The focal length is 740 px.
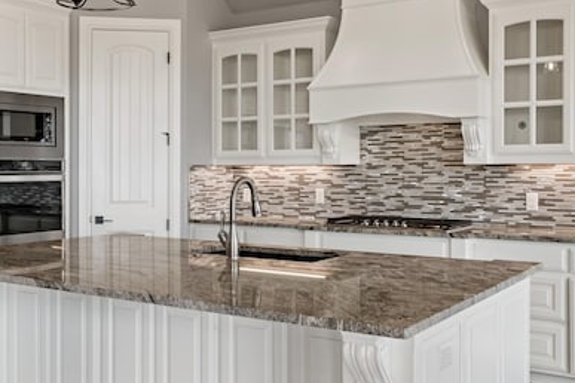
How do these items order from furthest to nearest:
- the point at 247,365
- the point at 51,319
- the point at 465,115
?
the point at 465,115 > the point at 51,319 > the point at 247,365

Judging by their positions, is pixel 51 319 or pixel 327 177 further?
pixel 327 177

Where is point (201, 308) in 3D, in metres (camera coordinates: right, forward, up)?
(-0.25, 2.17, -0.34)

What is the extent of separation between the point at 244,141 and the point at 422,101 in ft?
5.11

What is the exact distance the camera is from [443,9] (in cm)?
484

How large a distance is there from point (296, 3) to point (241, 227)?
187 cm

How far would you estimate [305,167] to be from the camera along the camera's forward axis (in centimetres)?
592

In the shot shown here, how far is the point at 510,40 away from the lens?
481 cm

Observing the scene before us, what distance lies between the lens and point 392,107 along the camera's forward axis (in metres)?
5.00

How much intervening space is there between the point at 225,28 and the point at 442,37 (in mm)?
2007

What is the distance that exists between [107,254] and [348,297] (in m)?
1.37

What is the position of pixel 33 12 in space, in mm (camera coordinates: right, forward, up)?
(-1809, 5085, 1278)

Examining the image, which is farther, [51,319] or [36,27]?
[36,27]

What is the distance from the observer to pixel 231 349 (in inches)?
108

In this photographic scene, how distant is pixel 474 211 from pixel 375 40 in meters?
1.36

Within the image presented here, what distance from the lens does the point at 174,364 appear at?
2876 millimetres

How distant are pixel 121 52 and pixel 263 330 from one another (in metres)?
3.39

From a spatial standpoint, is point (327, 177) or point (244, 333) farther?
point (327, 177)

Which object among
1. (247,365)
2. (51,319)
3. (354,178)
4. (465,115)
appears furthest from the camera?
(354,178)

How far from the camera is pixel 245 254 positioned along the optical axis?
3.38 m

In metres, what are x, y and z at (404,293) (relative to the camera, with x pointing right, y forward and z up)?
(0.36, 2.33, -0.31)

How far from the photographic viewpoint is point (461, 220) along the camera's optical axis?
5238 millimetres

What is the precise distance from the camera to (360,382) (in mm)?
2104
